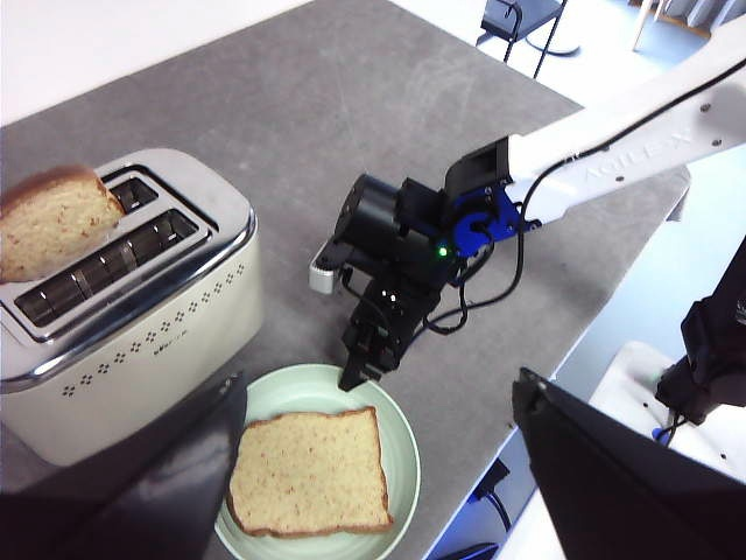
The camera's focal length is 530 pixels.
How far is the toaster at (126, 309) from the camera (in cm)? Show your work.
Actual span: about 26.5 cm
Edges: (21, 439), (230, 183)
Span in pixels = sqrt((230 - 21)^2 + (439 - 183)^2) = 330 px
Depth = focal length * actual span / span in pixels = 530 * 26.5 / 330 = 42.6 cm
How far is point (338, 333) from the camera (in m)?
0.610
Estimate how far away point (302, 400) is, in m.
0.547
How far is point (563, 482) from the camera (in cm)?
10.5
